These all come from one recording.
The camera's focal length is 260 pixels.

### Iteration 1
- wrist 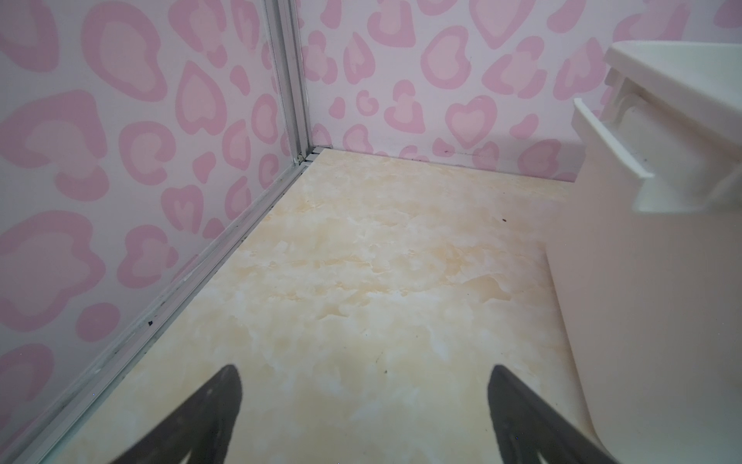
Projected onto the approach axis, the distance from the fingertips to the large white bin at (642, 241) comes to 56 mm.

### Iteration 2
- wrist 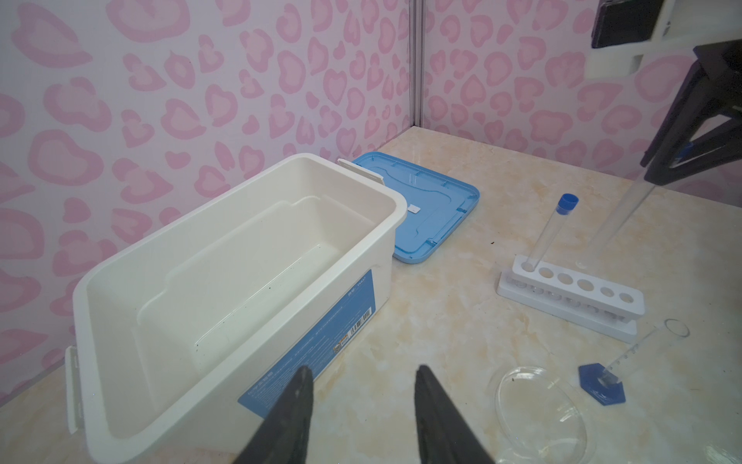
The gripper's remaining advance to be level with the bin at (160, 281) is 223 mm.

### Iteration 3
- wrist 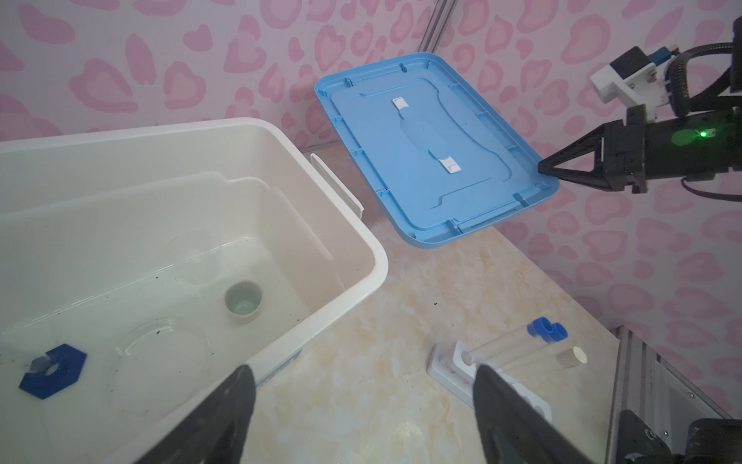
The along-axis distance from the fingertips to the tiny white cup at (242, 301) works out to 201 mm.
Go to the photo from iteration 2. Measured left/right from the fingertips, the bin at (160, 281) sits 263 mm left.
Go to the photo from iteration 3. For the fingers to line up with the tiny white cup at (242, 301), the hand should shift 148 mm left.
